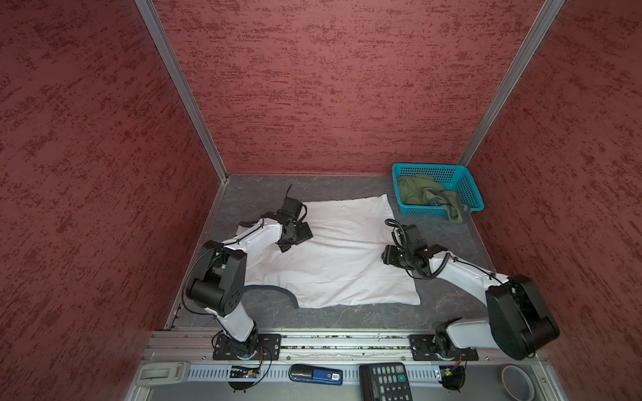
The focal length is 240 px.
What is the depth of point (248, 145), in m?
1.129
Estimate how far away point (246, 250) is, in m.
0.510
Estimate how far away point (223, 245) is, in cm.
50.5
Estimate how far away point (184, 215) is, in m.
0.943
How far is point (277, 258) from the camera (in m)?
0.931
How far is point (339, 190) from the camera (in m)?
1.183
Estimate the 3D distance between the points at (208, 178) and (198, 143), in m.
0.168
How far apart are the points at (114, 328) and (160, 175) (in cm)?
45.5
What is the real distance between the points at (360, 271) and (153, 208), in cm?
73.7
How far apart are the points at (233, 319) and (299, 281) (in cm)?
34.7
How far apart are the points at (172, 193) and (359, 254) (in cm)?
73.1
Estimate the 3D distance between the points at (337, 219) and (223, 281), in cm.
66.3
